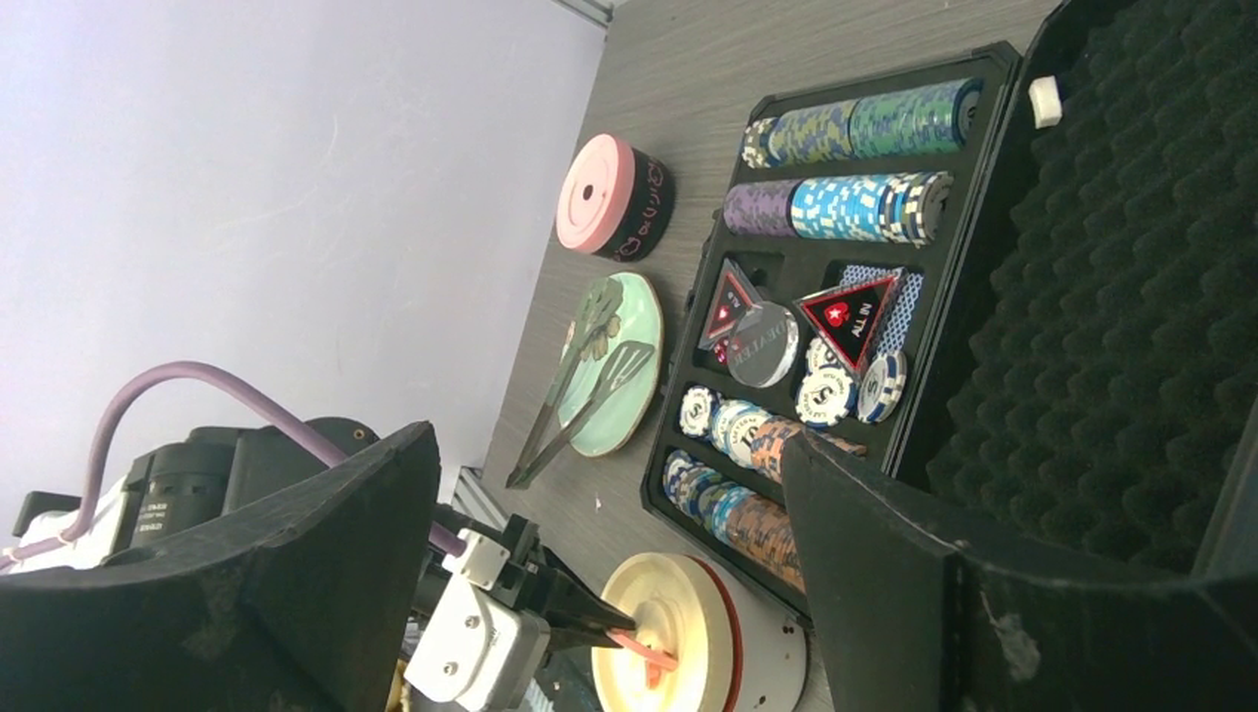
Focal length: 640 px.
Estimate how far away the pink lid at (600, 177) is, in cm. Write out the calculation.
True size ≈ 11.7 cm
Endpoints: (577, 249), (614, 138)
Apparent size = √((614 − 577)² + (249 − 138)²) = 117 px
Distance = focal length × true size / apparent size = 640 × 11.7 / 117 = 64.0 cm
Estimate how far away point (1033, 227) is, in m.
0.295
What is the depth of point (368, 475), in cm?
10.8
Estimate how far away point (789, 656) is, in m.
0.399
